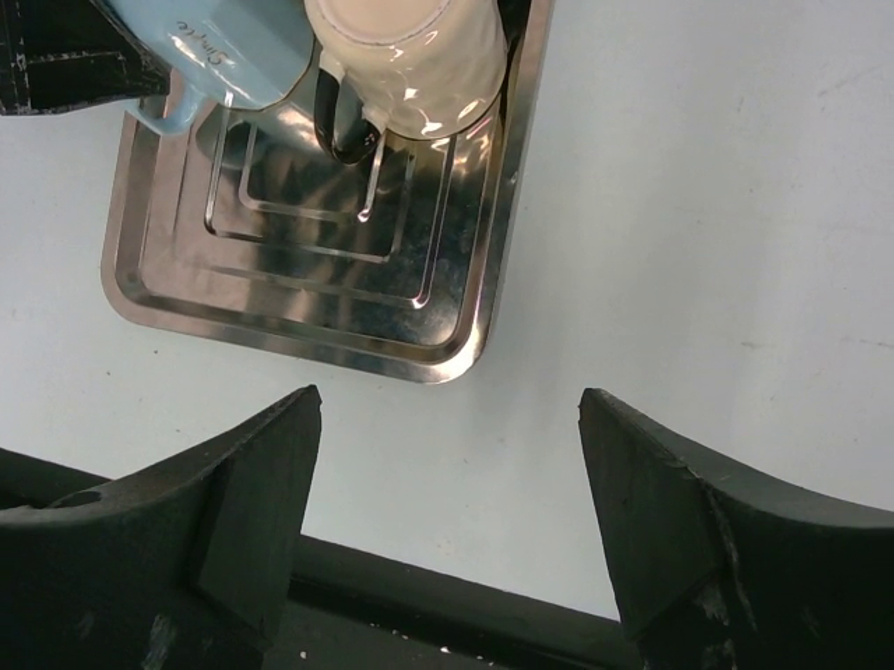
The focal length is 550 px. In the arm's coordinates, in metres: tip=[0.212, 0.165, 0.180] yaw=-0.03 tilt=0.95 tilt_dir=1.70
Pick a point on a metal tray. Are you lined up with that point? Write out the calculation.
Metal tray: at (246, 237)
Spot straight below the gripper: (518, 381)
Gap right in the picture ≈ -0.169 m
Gap up in the picture ≈ 0.090 m
Picture right, in the arm's axes = (cos(yaw), sin(yaw)) = (cos(-0.03), sin(-0.03)) = (1.000, -0.030)
Picture up, in the arm's axes = (-sin(yaw), cos(yaw)) = (0.030, 1.000)
Move = gap right * picture right + gap up * picture up = -0.169 * (1.000, -0.030) + 0.090 * (0.030, 1.000) = (-0.166, 0.095) m
New position = tip + move = (0.212, 0.165) + (-0.166, 0.095) = (0.046, 0.260) m
Distance to move = sqrt((-0.166)^2 + 0.095^2) = 0.191 m
Lined up (within 0.02 m)? 0.191 >= 0.02, so no
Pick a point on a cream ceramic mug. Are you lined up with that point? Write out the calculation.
Cream ceramic mug: at (423, 62)
Spot straight below the gripper: (518, 381)
Gap right in the picture ≈ -0.030 m
Gap up in the picture ≈ 0.144 m
Picture right, in the arm's axes = (cos(yaw), sin(yaw)) = (cos(-0.03), sin(-0.03)) = (1.000, -0.030)
Picture up, in the arm's axes = (-sin(yaw), cos(yaw)) = (0.030, 1.000)
Move = gap right * picture right + gap up * picture up = -0.030 * (1.000, -0.030) + 0.144 * (0.030, 1.000) = (-0.026, 0.145) m
New position = tip + move = (0.212, 0.165) + (-0.026, 0.145) = (0.186, 0.310) m
Distance to move = sqrt((-0.026)^2 + 0.145^2) = 0.147 m
Lined up (within 0.02 m)? 0.147 >= 0.02, so no
